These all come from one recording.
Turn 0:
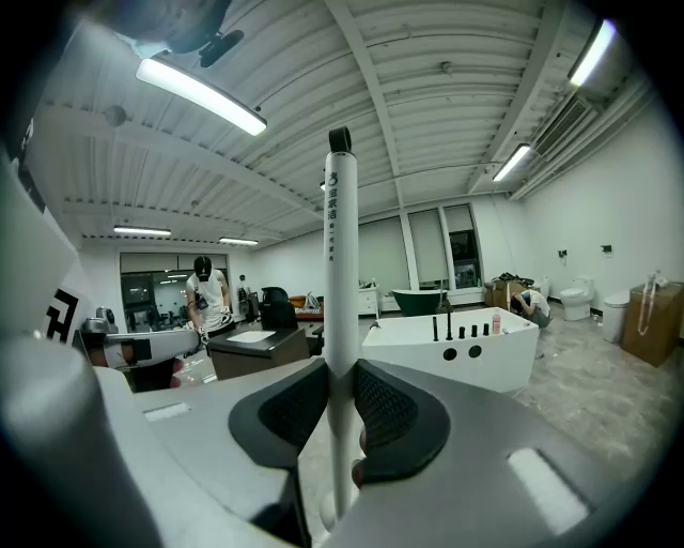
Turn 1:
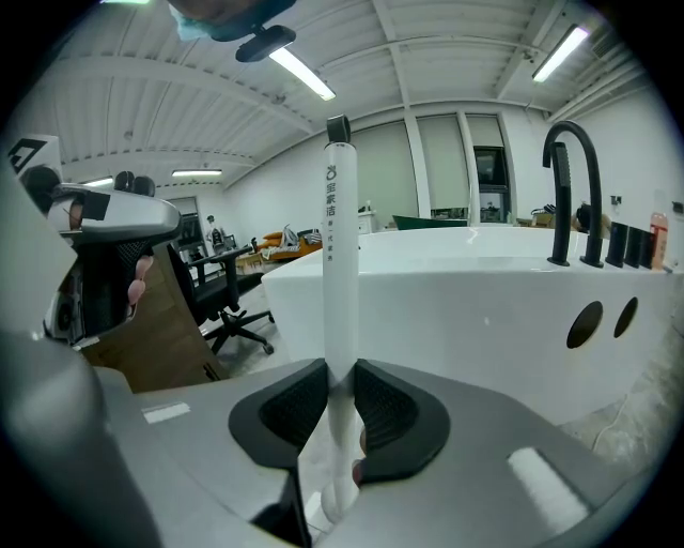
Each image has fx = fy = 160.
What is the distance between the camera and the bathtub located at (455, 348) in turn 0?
About 0.97 meters
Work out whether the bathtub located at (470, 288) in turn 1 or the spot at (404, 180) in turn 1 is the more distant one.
The spot at (404, 180) in turn 1
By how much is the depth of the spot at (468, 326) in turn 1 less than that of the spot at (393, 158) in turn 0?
1.69 meters
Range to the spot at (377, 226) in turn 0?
About 4.12 meters
